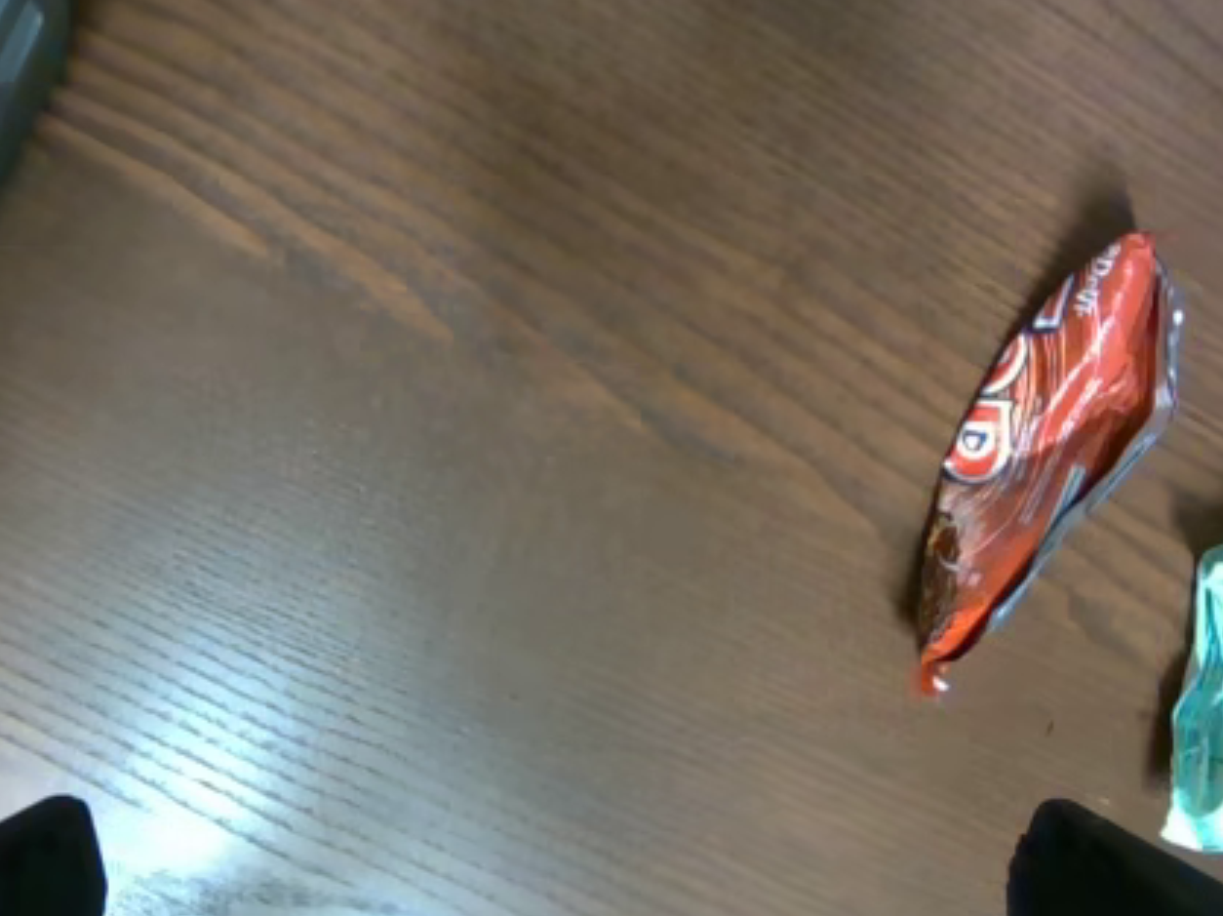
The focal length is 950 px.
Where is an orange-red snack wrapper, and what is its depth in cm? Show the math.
Location: (1069, 414)
Opposite edges: (971, 408), (1090, 508)
Size in pixels = sqrt((1090 - 971)^2 + (508 - 408)^2) = 155 px
True size: about 5.1 cm
Distance = focal length * true size / size in pixels = 950 * 5.1 / 155 = 31.3 cm
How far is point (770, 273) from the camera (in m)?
0.322
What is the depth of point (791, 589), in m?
0.332
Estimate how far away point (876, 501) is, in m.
0.333
